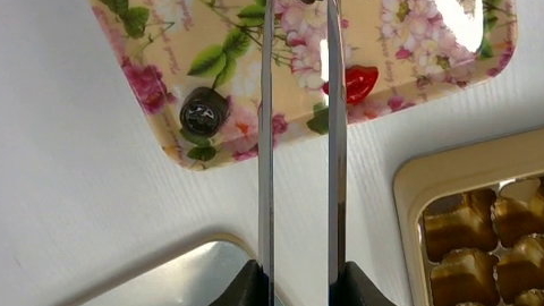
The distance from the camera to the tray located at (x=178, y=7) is twenty-four centimetres.
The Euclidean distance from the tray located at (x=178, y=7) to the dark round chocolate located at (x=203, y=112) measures six centimetres.
